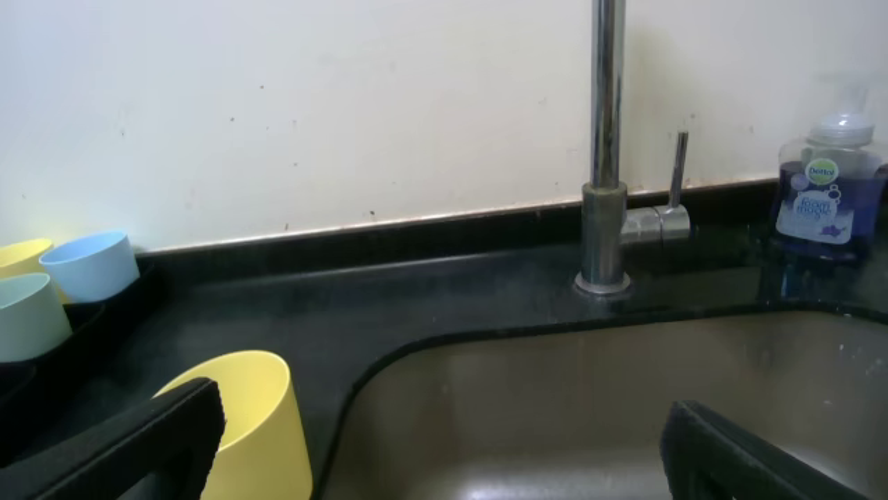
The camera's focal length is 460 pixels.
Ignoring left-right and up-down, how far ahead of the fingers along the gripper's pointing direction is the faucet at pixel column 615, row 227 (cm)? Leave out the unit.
28.6

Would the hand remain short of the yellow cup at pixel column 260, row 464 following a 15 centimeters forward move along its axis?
no

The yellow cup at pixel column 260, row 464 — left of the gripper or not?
yes

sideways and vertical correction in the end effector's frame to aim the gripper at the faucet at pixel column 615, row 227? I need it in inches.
right: 5.6, down: 3.4

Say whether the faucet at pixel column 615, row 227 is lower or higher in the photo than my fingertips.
higher

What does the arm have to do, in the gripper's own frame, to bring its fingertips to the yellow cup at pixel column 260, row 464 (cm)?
left: 8.7, down: 11.2, forward: 7.0

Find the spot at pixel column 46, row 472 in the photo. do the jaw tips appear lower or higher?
higher

